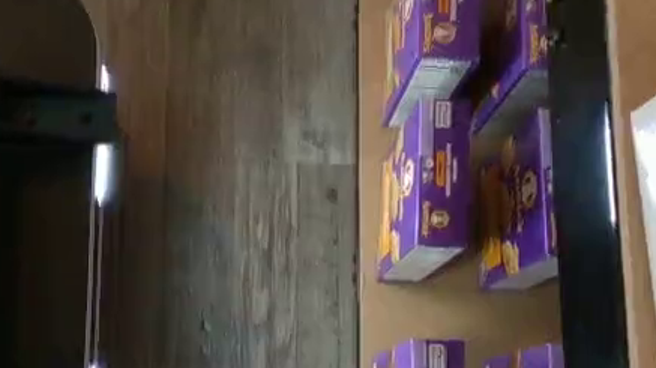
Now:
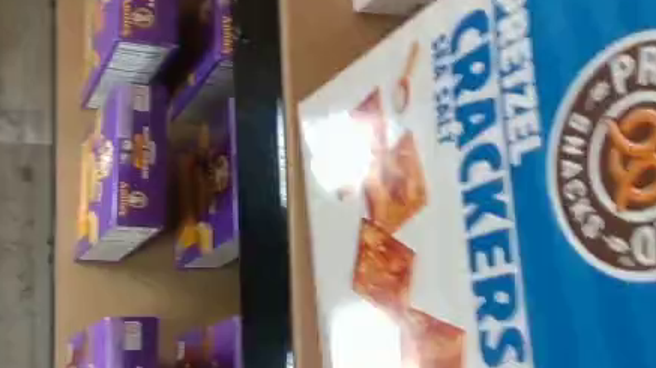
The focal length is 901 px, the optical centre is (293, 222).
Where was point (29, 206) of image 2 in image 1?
[333, 225]
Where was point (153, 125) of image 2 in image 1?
[455, 141]
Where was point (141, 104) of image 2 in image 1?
[443, 121]
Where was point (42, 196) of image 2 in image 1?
[346, 214]
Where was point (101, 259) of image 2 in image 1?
[403, 278]
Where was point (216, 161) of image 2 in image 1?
[523, 177]
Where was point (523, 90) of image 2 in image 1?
out of view
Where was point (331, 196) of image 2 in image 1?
out of view
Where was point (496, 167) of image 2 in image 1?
out of view
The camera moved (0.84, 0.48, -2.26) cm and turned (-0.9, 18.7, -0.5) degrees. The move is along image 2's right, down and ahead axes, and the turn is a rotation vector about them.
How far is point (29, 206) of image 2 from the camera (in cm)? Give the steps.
In image 1: (333, 225)
Lens distortion: small
Corrected for the turn = (333, 225) rotated by (0.9, -18.7, 0.5) degrees = (32, 210)
Disparity in y = 210 − 206 = 4 px, too small to triangulate
Depth by eye ≈ 105.0 cm
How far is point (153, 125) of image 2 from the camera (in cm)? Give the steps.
In image 1: (455, 141)
Lens distortion: small
Corrected for the turn = (455, 141) rotated by (0.9, -18.7, 0.5) degrees = (159, 127)
Disparity in x = 159 − 153 = 6 px, too small to triangulate
Depth by eye ≈ 83.7 cm
